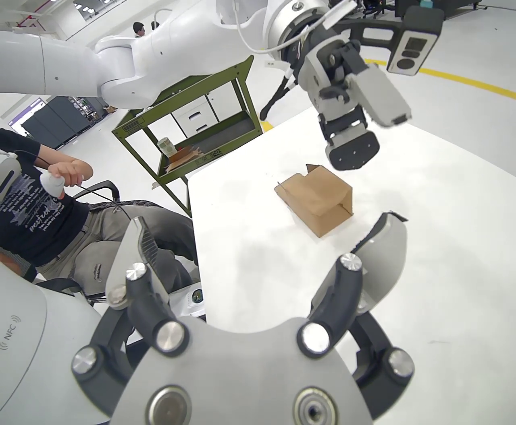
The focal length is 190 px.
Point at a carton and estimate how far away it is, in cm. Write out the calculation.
Position in the image: (319, 197)
Edge pixels: (297, 173), (343, 221)
Apparent size = √((343 - 297)² + (221 - 173)²) = 66 px
True size ≈ 12.6 cm
Depth = focal length × true size / apparent size = 190 × 12.6 / 66 = 36.3 cm
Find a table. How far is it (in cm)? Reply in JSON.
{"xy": [435, 240], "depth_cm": 27.7}
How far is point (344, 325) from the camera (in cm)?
6.3
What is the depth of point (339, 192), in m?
0.318
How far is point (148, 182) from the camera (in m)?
2.020
